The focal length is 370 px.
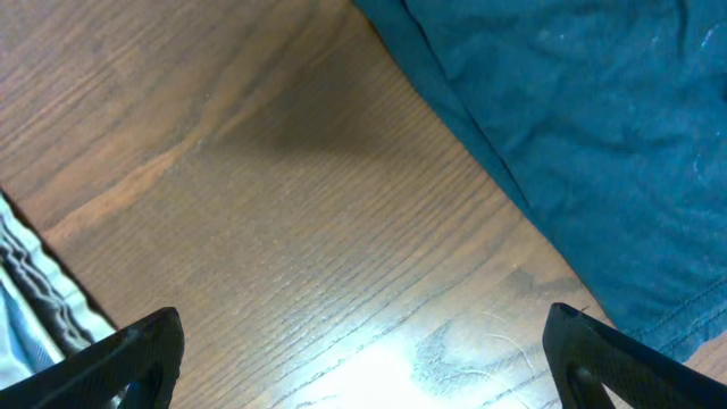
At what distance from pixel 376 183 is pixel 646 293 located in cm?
18.0

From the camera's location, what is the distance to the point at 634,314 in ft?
0.73

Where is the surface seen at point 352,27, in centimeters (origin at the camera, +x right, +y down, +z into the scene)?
(-0.5, -11.3, 23.6)

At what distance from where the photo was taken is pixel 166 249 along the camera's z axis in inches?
9.22

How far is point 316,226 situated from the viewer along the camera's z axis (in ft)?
0.76

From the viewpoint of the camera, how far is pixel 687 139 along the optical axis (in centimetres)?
22.6

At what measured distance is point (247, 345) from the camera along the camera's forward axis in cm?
23.1

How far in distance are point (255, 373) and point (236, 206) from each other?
0.10m

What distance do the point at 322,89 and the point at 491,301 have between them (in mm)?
171

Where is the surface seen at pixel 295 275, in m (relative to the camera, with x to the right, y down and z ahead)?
(-0.040, 0.045, 0.231)

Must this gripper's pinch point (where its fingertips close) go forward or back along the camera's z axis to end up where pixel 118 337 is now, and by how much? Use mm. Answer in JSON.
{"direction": "back", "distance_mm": 20}

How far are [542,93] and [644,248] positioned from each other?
0.11 m

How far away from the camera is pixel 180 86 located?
0.780ft

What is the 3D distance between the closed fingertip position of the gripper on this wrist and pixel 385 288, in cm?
13.7

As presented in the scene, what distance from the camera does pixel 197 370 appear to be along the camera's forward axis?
0.23 metres

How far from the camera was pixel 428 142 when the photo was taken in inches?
9.15

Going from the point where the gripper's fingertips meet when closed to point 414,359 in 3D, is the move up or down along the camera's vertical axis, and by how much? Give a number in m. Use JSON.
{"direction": "down", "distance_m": 0.062}

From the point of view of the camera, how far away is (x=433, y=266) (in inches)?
9.03

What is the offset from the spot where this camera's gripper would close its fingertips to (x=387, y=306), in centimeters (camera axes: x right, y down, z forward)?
(1.7, 2.9, 13.5)

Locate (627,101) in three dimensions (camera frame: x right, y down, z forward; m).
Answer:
(0.167, -0.063, 0.228)

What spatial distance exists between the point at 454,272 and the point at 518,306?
0.146 ft
